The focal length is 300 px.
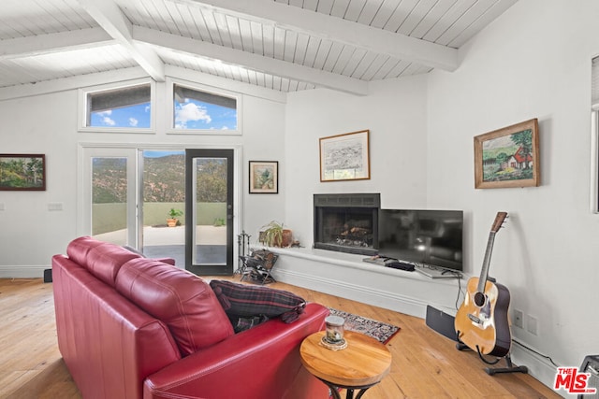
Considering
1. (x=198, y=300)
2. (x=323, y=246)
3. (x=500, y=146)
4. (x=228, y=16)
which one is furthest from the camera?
(x=323, y=246)

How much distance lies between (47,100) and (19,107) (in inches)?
15.4

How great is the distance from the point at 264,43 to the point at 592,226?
321cm

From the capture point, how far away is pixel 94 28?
3.39 meters

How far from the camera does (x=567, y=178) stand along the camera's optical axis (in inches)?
71.6

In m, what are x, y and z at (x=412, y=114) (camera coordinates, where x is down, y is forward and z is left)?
(-0.99, 3.43, -1.31)

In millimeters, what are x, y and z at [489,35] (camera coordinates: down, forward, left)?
(-1378, 2473, -1586)

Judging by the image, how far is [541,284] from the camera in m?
1.99

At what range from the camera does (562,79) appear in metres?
1.85

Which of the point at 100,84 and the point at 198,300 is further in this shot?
the point at 100,84

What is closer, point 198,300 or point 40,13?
point 198,300

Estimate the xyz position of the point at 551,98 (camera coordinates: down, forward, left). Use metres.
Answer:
(-0.66, 1.92, -1.64)

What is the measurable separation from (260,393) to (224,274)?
3.51 metres

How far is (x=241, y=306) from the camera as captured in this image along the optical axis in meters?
1.30

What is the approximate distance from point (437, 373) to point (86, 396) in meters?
2.15

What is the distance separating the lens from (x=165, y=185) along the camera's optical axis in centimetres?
620

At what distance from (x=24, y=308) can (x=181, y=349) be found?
10.8ft

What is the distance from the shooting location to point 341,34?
103 inches

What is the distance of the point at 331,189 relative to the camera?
407cm

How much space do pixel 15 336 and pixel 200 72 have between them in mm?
3816

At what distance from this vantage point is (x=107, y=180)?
14.8ft

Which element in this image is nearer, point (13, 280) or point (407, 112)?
point (407, 112)

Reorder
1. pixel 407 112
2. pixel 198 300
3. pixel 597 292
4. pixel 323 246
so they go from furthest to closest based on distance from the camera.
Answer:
pixel 323 246
pixel 407 112
pixel 597 292
pixel 198 300
